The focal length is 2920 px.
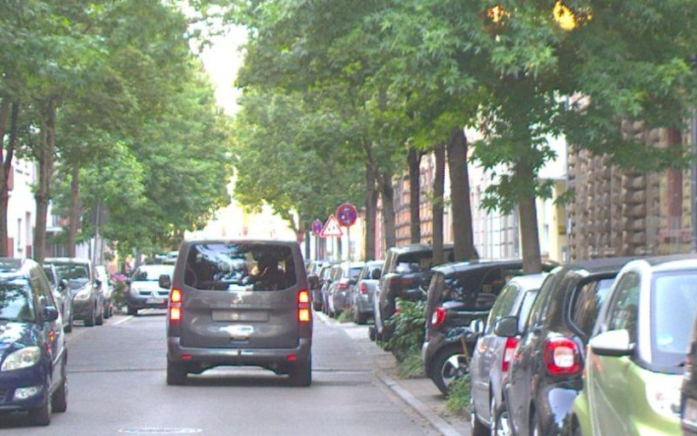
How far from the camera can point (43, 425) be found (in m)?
28.3

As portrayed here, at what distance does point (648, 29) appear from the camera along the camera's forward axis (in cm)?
2808

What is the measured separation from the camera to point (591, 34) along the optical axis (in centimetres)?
3130

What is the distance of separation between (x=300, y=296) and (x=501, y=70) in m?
8.65

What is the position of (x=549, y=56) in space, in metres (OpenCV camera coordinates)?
(1.82, -1.45, 26.58)

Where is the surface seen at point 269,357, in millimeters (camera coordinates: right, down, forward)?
(-979, 1726, 36228)

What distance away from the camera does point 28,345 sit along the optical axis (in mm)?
27554

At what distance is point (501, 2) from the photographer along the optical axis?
26.8 m

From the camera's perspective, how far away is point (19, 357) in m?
27.4

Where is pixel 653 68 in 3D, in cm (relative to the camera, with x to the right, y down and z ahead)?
(291, -141, 2791)

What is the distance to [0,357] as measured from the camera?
27.4 m

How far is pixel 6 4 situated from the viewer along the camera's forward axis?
1102 inches

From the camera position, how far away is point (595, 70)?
29.2 m
